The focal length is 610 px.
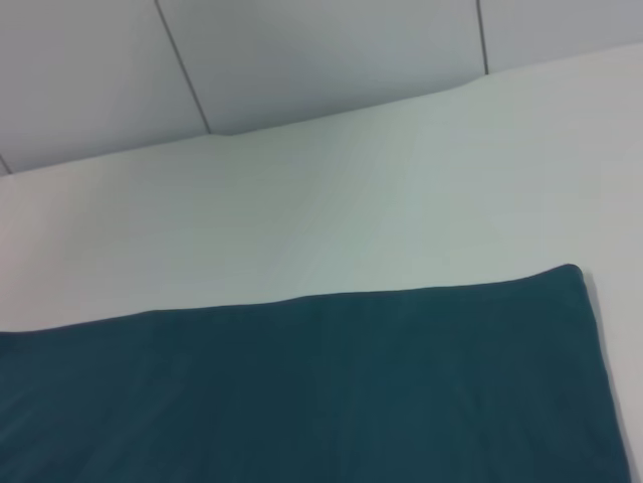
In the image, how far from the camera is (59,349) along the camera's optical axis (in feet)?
1.795

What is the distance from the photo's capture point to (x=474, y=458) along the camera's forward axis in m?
0.344

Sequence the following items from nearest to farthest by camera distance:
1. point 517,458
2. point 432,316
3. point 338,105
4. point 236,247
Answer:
point 517,458, point 432,316, point 236,247, point 338,105

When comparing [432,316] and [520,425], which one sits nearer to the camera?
[520,425]

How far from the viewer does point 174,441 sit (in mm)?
418

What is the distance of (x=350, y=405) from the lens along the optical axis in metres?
0.401

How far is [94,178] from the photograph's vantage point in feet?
2.927

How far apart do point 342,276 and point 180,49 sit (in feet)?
1.578

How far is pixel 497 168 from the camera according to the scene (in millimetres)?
599

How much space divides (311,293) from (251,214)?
18.2cm

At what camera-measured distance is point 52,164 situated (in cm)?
100.7

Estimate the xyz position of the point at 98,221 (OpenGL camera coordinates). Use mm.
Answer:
(-285, 28, -763)

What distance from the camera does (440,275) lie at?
0.488 meters

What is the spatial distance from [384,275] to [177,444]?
0.681 ft

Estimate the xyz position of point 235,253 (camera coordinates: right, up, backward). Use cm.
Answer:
(-9.2, -0.9, -60.8)

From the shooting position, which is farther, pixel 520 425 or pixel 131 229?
pixel 131 229

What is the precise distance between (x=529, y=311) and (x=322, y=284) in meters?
0.175

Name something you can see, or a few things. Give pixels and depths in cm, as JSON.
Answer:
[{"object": "blue shirt", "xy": [333, 392], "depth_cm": 41.4}, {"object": "pale panelled wall", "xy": [301, 59], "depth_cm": 80.7}]
